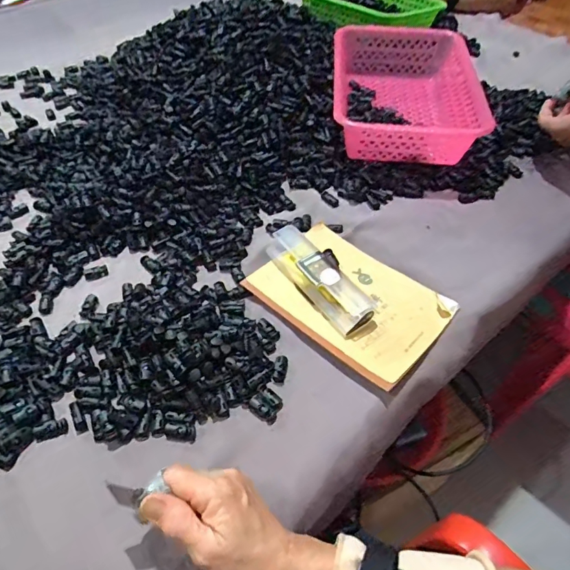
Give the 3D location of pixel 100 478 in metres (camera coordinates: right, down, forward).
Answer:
(-0.161, 0.169, 0.384)

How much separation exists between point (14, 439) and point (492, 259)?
1.831 ft

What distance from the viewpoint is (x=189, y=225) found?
0.575 m

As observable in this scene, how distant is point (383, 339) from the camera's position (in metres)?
0.478

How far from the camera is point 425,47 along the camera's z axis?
0.752 meters

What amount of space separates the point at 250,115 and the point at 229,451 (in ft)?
1.603

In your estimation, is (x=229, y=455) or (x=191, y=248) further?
(x=191, y=248)

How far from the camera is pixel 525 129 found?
2.292 ft

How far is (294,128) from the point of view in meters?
0.676

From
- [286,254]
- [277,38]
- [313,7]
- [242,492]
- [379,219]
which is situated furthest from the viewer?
[313,7]

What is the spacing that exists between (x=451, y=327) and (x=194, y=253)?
12.45 inches

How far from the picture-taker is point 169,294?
19.94 inches

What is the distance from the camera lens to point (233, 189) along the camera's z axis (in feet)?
2.060

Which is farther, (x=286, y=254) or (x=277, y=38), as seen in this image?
(x=277, y=38)

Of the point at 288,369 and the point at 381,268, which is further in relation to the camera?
the point at 381,268

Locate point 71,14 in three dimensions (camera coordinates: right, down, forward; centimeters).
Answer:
(-52.2, -66.1, 107.7)

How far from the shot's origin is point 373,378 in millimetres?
441

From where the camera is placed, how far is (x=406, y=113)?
74.3cm

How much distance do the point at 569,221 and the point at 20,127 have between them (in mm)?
888

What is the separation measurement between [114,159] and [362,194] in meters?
0.378

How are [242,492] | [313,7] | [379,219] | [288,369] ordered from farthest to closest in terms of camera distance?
[313,7] → [379,219] → [288,369] → [242,492]

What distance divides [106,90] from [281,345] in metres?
0.602

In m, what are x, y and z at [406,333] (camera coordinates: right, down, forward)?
(0.133, 0.053, 0.482)
